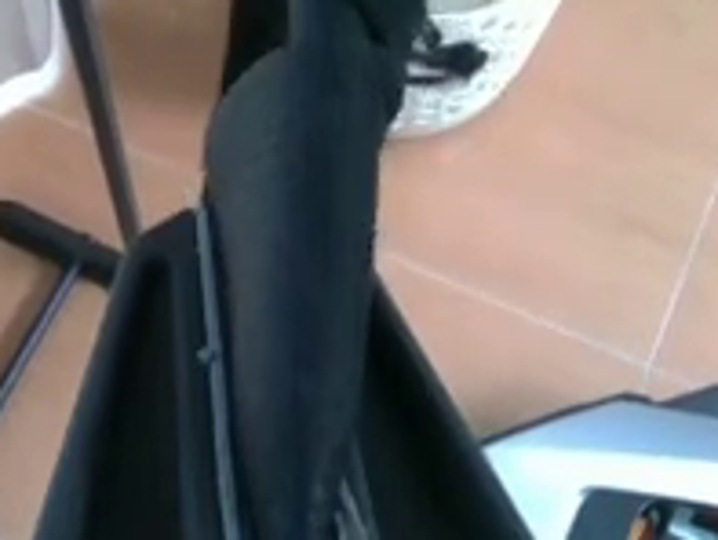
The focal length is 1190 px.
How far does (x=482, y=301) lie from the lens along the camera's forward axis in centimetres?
142.7

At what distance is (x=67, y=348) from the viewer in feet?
4.433

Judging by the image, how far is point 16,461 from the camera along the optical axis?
4.259ft

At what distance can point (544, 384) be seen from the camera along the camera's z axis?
1.396 meters

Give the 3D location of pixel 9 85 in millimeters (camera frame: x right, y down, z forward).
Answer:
(-447, -235, 1453)

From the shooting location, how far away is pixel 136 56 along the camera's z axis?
1503mm

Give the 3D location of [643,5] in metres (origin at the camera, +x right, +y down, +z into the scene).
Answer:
(0.354, -0.338, 1.604)

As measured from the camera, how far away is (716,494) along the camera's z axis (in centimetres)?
104.8

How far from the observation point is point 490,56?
4.326ft

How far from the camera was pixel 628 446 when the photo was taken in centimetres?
104.9

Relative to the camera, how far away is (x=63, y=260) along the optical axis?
54.65 inches
